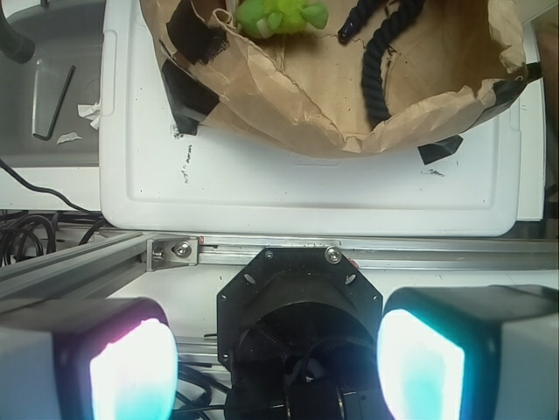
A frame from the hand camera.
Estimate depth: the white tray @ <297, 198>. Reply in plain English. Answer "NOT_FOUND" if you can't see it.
In camera coordinates, the white tray @ <297, 198> has a depth of 27.7 cm.
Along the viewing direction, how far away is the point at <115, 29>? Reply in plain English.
The point at <115, 29> is at a depth of 27.6 cm.
